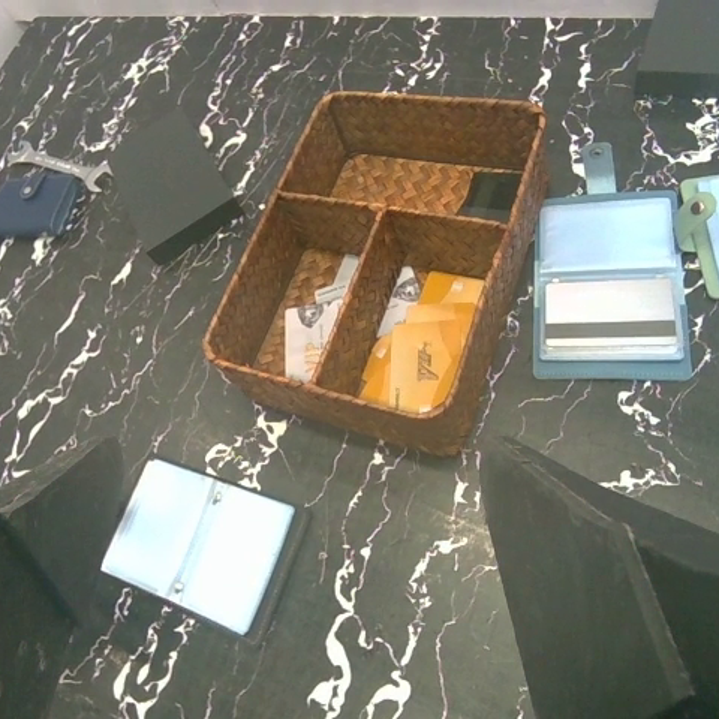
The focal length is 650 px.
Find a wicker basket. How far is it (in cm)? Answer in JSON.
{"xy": [393, 150], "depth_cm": 58.8}
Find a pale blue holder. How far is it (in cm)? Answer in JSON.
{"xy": [608, 231], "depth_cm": 49.8}
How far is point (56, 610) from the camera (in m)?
0.109
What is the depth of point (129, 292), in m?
0.639
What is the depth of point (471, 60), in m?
0.625
